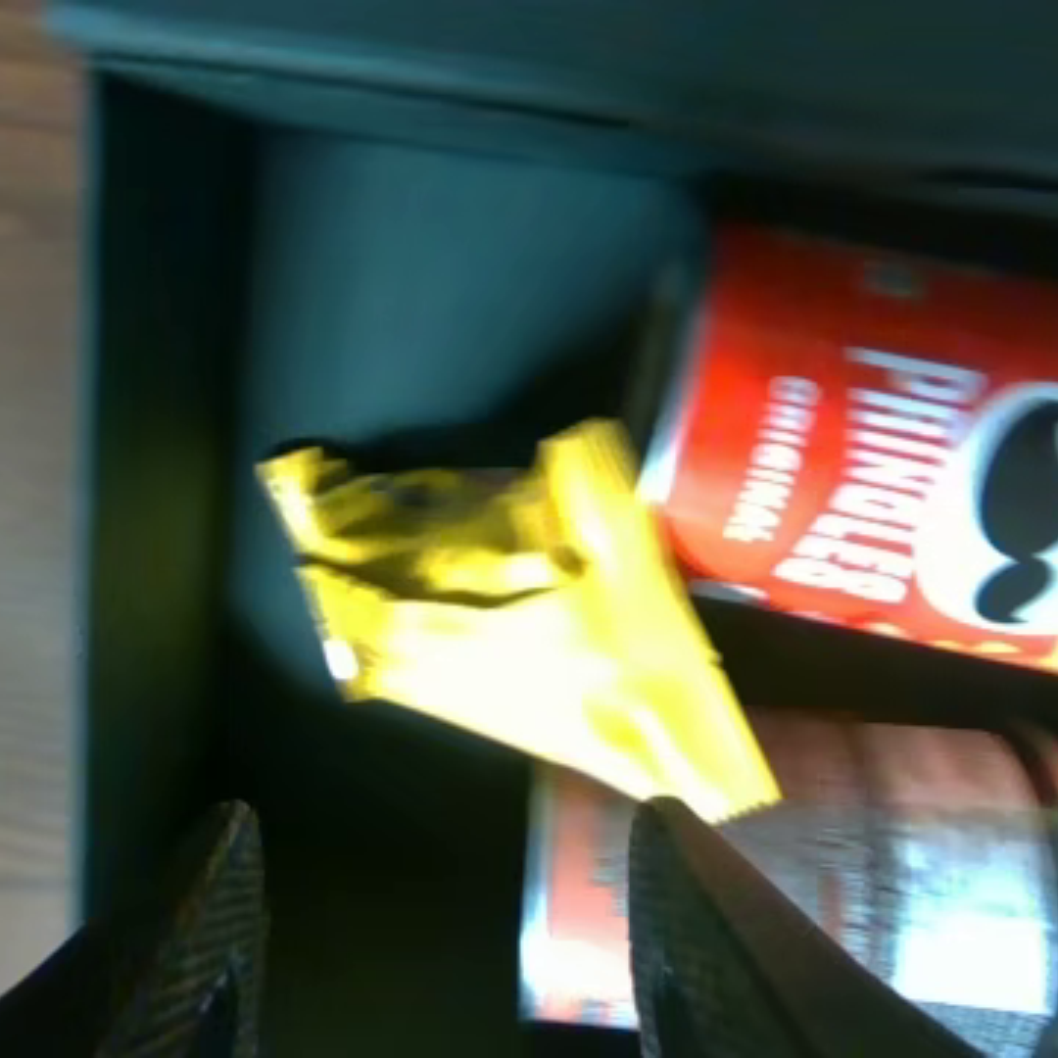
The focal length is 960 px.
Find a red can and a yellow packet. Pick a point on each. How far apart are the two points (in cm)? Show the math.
Red can: at (1006, 468), depth ≈ 14.0 cm
Yellow packet: at (509, 621), depth ≈ 15.3 cm
Offset in the image plane ≈ 7.7 cm
Depth offset = 15.3 - 14.0 = 1.3 cm
Total distance = sqrt(offset in the image plane^2 + depth offset^2) = sqrt(7.7^2 + 1.3^2) = 7.8 cm
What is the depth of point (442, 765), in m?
0.245
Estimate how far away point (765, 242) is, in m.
0.149
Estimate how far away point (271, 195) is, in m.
0.207
